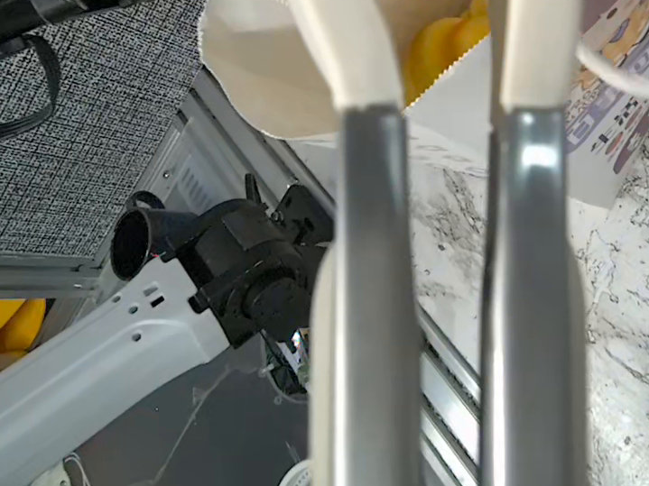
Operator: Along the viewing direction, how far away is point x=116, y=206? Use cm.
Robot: 80.4 centimeters.
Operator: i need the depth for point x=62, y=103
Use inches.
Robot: 26.8 inches.
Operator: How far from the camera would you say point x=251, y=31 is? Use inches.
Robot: 10.4 inches.
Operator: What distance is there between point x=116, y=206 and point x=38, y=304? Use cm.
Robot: 19.7 centimeters.
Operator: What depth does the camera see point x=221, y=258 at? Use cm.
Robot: 44.9 centimeters.
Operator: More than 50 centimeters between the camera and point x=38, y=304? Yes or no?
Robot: Yes.
